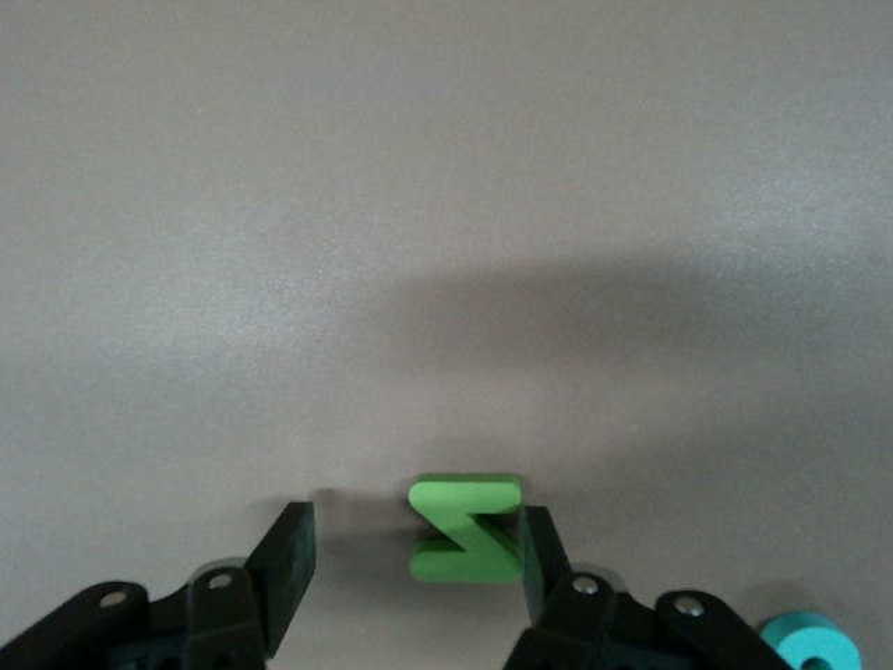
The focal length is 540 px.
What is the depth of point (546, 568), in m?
0.12
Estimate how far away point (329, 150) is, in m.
0.16
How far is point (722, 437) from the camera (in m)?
0.16
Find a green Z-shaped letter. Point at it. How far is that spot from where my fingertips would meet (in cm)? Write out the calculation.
Where the fingertips would meet: at (417, 545), depth ≈ 16.4 cm
Green Z-shaped letter: at (476, 552), depth ≈ 15.6 cm
Ahead = object depth - fingertip depth = 15.6 - 16.4 = -0.8 cm
Right of the fingertips ≈ 1.8 cm
Down from the fingertips ≈ -0.1 cm
Total distance = sqrt(ahead^2 + right^2 + down^2) = sqrt((-0.8)^2 + 1.8^2 + (-0.1)^2) = 2.0 cm
